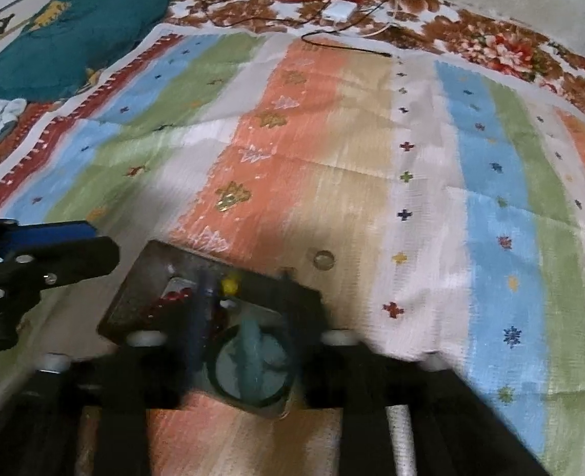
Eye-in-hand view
the spot at <52, 84> camera range (millimetres) ... 467
distance camera to the spot at <114, 38> (millimetres) ... 564
the spot at <365, 132> observed depth (millimetres) ... 411
the spot at <349, 399> depth estimate (millimetres) ... 65
the spot at <387, 300> distance from viewpoint (millimetres) ... 277
the spot at <488, 233> range from camera (millimetres) ... 320
